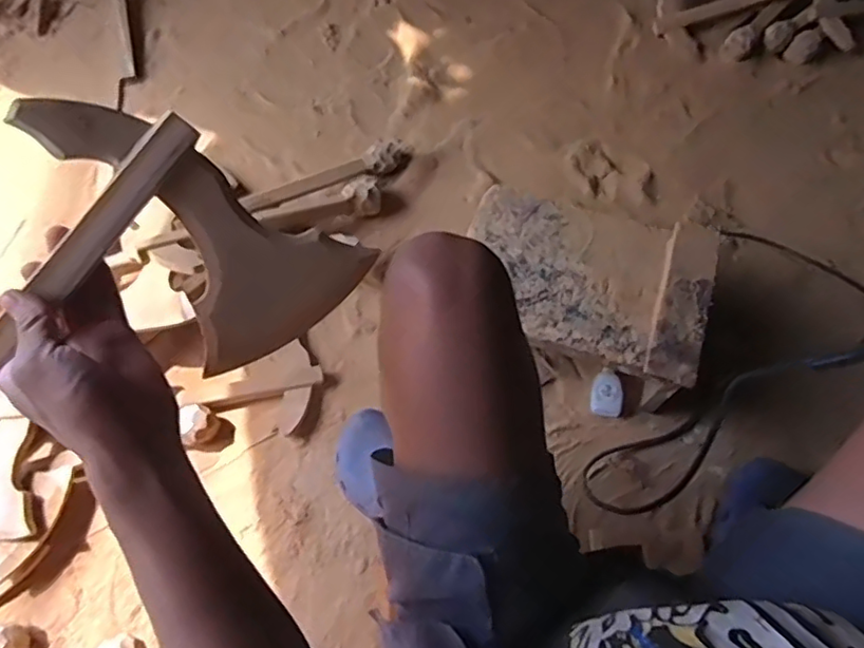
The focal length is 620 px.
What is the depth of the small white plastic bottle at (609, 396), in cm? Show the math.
Opposite edges: (606, 368), (607, 417)
True size ≈ 7.2 cm
Size in pixels = √((607 − 606)² + (417 − 368)²) = 49 px
Depth = focal length × true size / size in pixels = 620 × 7.2 / 49 = 91.1 cm
